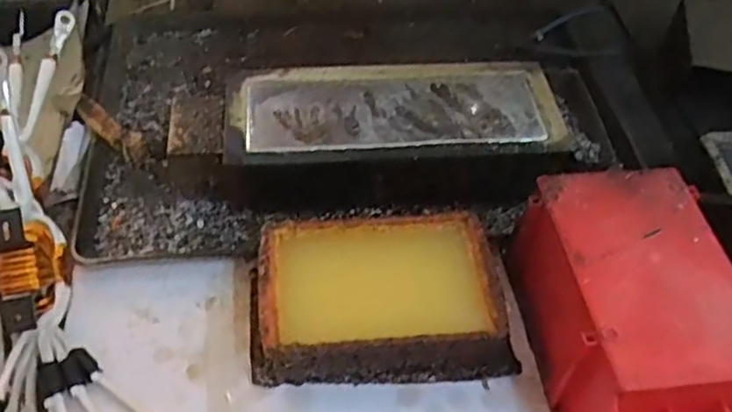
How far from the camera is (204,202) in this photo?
0.697 metres

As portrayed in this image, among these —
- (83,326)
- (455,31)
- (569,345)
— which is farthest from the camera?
(455,31)

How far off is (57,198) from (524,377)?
503 mm

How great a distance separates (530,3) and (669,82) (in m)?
0.232

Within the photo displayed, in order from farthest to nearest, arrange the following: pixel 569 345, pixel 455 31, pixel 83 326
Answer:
pixel 455 31, pixel 83 326, pixel 569 345

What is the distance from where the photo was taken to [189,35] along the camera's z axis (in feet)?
2.868

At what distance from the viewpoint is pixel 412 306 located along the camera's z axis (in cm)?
59.2

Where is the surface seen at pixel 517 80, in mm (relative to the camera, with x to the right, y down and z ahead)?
(162, -135, 718)

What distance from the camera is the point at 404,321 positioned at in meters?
0.587

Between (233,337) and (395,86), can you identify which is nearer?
(233,337)

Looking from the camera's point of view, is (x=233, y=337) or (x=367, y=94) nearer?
(x=233, y=337)

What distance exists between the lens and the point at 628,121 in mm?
805

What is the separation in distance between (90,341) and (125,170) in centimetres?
20.5

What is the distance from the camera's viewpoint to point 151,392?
1.848ft

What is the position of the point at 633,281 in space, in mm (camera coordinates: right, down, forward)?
(208, 59, 520)

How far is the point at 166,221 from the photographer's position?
67.7cm

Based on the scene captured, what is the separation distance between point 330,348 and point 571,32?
0.572m

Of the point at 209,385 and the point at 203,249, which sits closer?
the point at 209,385

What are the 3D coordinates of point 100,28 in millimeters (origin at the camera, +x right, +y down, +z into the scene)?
(-360, -241, 908)

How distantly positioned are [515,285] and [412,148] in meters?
0.164

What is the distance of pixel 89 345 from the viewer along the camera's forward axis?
58.4 centimetres

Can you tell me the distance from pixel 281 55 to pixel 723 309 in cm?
58.8

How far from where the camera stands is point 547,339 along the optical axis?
577 mm
